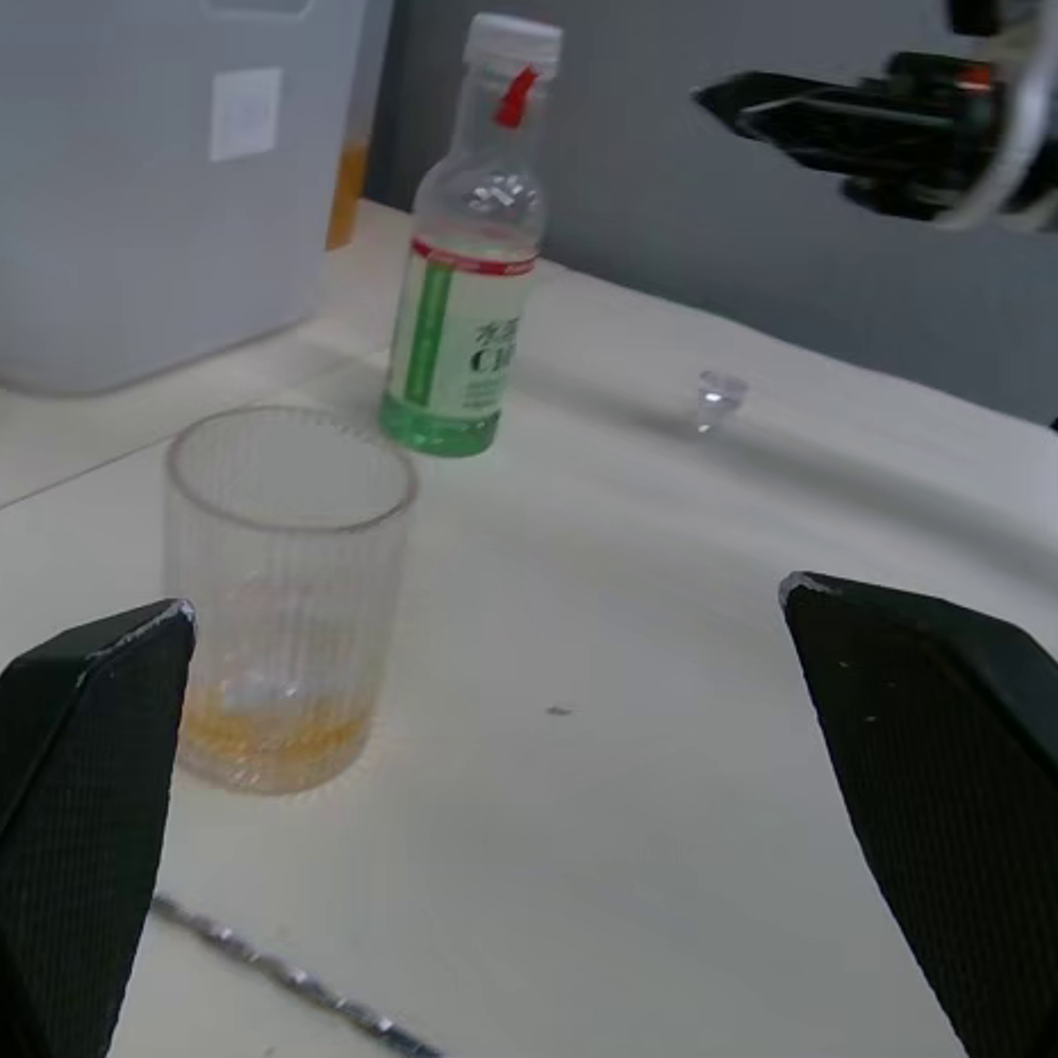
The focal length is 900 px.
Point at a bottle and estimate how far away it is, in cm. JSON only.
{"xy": [481, 210], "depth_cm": 40.3}
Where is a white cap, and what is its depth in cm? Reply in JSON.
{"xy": [506, 44], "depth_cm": 38.5}
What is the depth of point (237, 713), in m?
0.254
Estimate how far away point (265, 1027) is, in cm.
21.1
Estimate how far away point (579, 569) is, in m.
0.402
